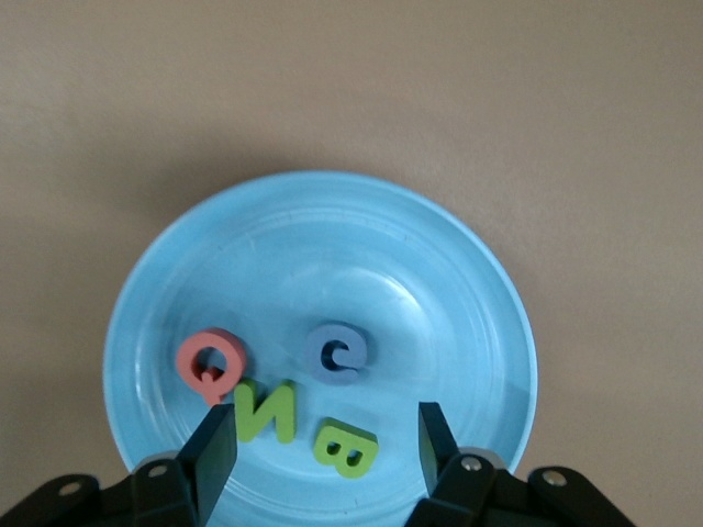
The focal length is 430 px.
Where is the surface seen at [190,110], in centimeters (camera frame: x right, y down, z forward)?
(-7.7, -7.3, 19.9)

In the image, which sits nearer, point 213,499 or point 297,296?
point 213,499

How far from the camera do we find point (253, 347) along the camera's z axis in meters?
0.210

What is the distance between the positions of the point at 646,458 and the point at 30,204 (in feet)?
1.121

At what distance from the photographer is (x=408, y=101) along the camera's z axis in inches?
7.80

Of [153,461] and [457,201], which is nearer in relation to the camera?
[153,461]

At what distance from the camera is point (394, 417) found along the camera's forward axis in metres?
0.213

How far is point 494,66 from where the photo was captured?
0.643 ft

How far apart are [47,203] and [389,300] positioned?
173mm

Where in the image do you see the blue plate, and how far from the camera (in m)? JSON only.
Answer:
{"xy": [330, 242], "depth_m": 0.196}

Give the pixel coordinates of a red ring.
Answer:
(209, 361)

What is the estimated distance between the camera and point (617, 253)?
0.209m

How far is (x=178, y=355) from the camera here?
20.5cm

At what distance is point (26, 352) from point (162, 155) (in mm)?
125

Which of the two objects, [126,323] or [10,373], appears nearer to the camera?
[126,323]

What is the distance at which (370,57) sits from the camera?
0.195 m

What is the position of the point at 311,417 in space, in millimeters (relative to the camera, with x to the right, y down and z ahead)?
(-22, 77, 214)

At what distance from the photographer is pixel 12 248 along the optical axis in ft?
0.683

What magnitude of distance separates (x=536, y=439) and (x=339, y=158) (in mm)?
178
